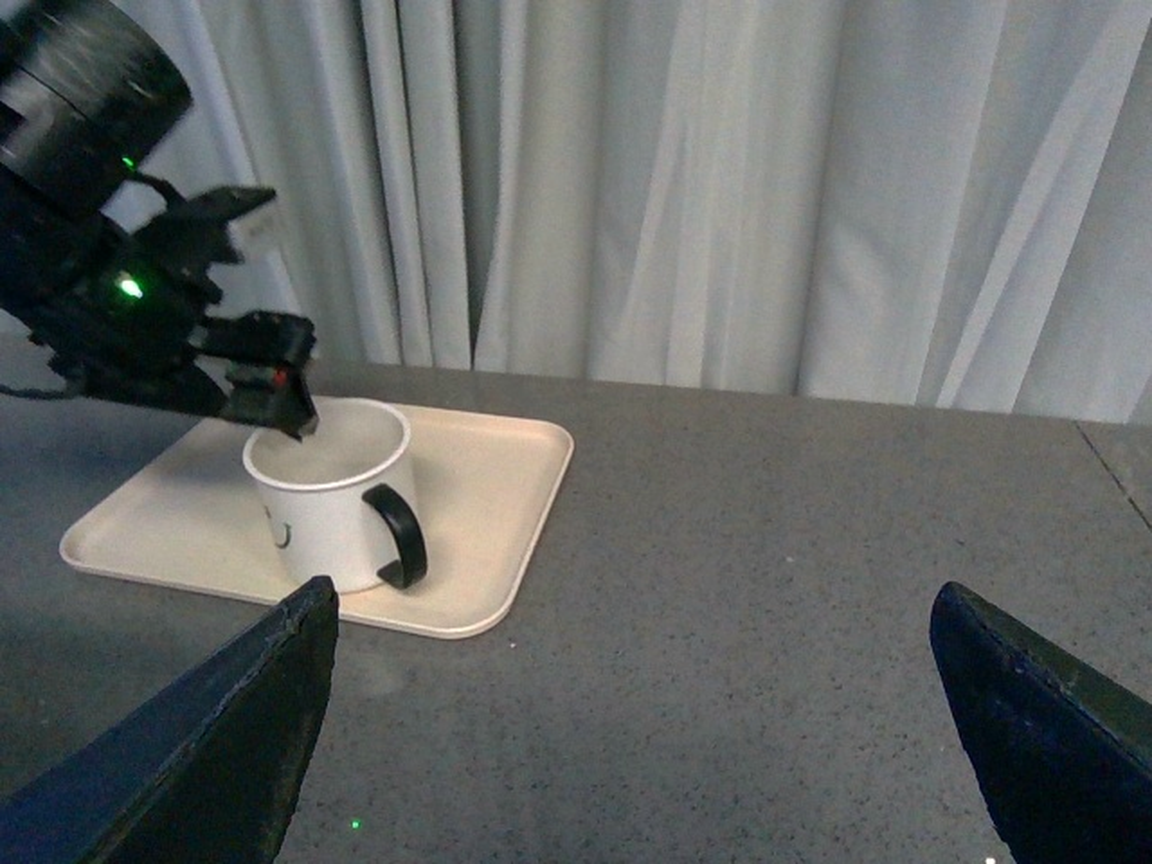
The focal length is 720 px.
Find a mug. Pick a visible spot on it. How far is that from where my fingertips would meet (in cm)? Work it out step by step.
Where the fingertips would meet: at (632, 601), depth ≈ 10.0 cm
Mug: at (323, 495), depth ≈ 38.2 cm
Ahead = object depth - fingertip depth = 38.2 - 10.0 = 28.2 cm
Right of the fingertips ≈ -14.3 cm
Down from the fingertips ≈ 0.7 cm
Straight-line distance = sqrt(ahead^2 + right^2 + down^2) = sqrt(28.2^2 + (-14.3)^2 + 0.7^2) = 31.6 cm
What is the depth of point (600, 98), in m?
0.533
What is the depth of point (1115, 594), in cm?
42.7
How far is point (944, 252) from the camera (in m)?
0.510
